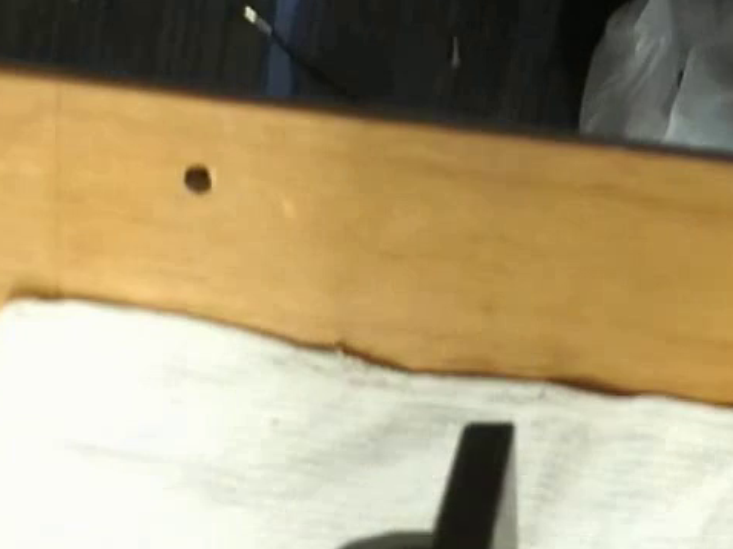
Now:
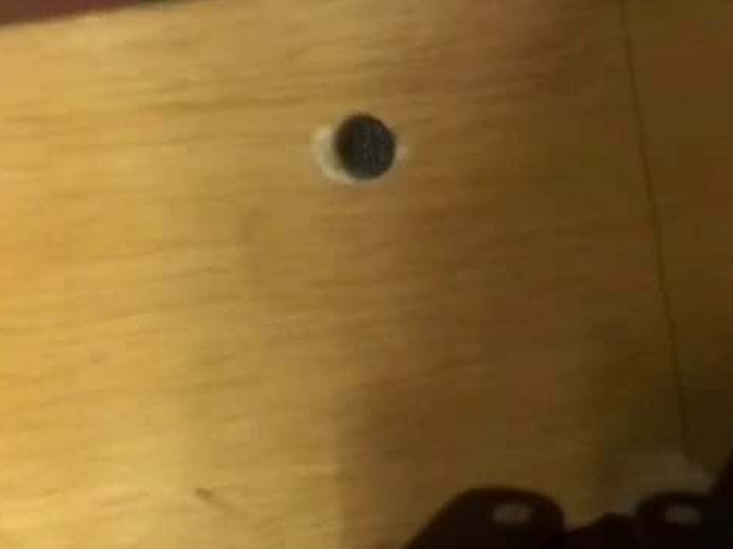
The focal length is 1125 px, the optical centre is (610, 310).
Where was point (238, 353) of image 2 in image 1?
out of view
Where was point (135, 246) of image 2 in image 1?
out of view
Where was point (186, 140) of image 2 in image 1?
out of view
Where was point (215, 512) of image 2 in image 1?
out of view
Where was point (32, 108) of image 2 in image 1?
out of view
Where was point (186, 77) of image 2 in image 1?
out of view
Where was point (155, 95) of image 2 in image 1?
out of view
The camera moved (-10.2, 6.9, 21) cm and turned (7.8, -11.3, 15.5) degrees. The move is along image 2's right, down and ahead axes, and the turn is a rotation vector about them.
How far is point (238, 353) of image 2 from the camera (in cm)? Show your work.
Match in image 1: out of view, so can't triangulate
Depth by eye ~ 16.6 cm
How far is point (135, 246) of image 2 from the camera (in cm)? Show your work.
Match in image 1: out of view, so can't triangulate
Depth by eye ~ 16.2 cm
